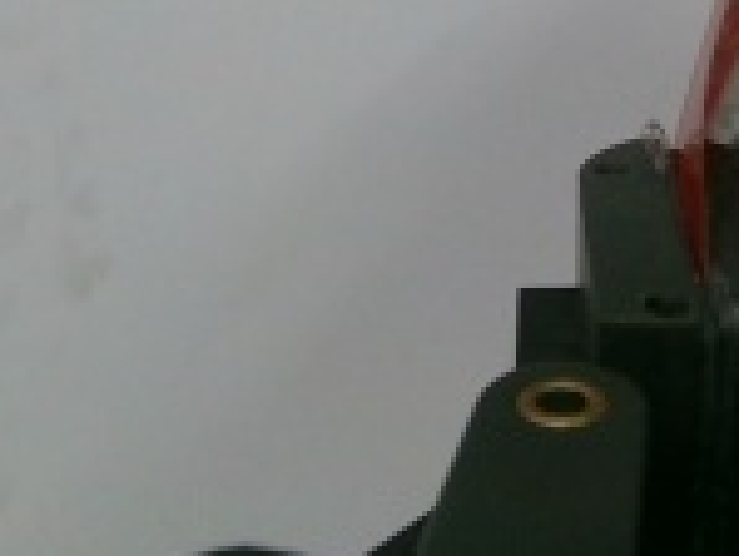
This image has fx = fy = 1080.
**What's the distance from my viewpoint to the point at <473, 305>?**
23.9 cm.

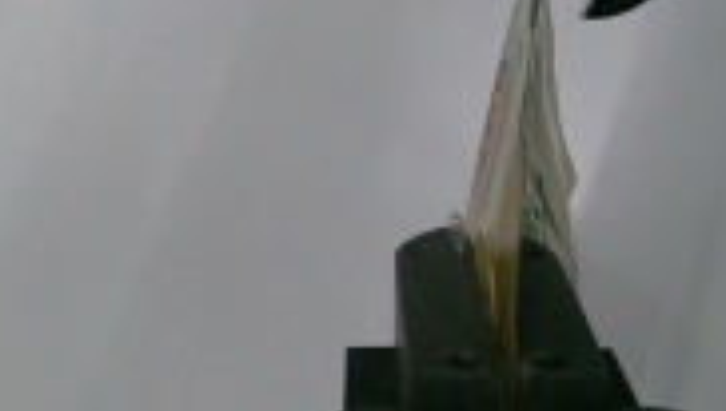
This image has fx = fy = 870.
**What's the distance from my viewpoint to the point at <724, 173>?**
27.2 cm.

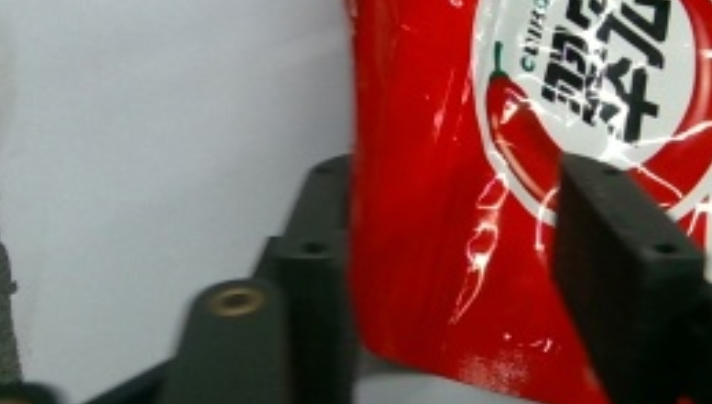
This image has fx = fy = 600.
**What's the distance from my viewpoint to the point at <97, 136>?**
14.3 cm.

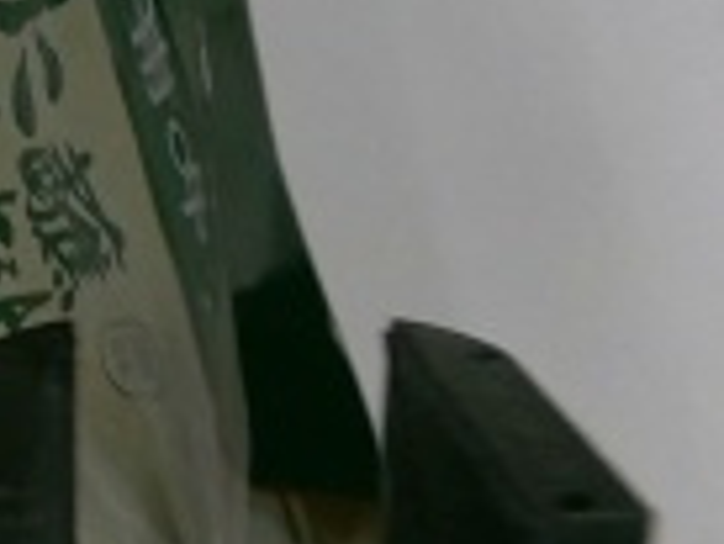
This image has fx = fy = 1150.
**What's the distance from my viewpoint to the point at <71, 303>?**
12.4 cm.

